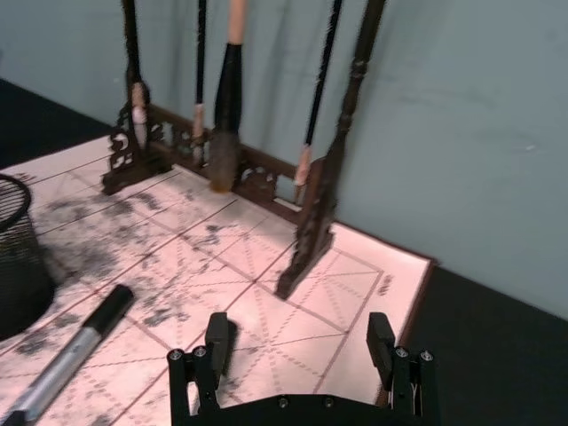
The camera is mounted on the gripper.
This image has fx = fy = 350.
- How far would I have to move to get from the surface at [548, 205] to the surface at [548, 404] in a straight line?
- 7.0 in
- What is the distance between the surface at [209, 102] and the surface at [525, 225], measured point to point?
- 16.1 in
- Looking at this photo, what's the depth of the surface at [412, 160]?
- 15.0 in
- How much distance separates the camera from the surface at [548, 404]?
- 11.1 in
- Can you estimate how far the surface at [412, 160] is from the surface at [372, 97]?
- 3.2 in
